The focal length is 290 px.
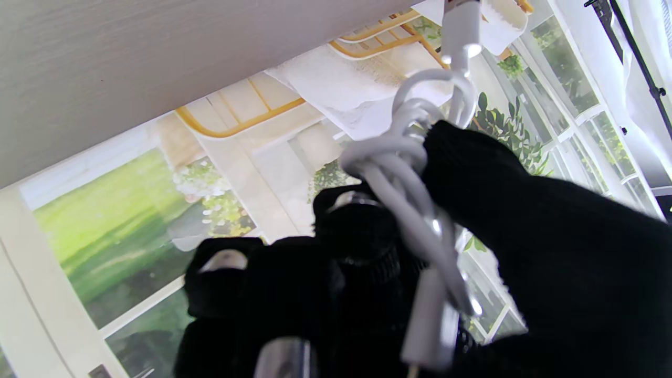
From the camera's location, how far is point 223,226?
0.40 m

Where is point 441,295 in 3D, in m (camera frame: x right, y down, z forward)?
(0.026, 0.028, 0.074)

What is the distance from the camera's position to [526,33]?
0.85m

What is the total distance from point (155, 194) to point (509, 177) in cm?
43.2

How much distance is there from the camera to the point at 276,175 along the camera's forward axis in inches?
17.47

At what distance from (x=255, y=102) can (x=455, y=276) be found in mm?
447

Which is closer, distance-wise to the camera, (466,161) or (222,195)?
(466,161)

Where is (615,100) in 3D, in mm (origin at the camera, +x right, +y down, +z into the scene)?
(1089, -345, 1126)

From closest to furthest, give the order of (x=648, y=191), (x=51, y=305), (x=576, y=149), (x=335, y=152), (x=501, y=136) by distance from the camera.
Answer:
(x=51, y=305) < (x=335, y=152) < (x=501, y=136) < (x=576, y=149) < (x=648, y=191)

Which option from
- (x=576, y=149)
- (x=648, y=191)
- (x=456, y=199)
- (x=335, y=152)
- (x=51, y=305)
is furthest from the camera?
(x=648, y=191)

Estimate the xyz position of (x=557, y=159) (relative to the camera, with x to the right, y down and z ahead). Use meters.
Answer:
(0.595, -0.075, 0.789)

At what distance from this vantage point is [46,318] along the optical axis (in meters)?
0.32

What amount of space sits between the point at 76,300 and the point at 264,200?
248 millimetres

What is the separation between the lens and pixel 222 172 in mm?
418

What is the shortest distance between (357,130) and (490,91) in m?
0.40

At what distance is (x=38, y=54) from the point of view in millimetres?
209

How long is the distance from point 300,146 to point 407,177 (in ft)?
1.30

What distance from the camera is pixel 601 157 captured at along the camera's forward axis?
3.002 feet

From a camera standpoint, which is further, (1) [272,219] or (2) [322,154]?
(2) [322,154]

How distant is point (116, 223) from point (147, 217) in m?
0.04

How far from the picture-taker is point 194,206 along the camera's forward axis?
396 mm

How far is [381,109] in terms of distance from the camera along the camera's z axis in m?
0.54

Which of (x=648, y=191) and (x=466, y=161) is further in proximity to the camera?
(x=648, y=191)
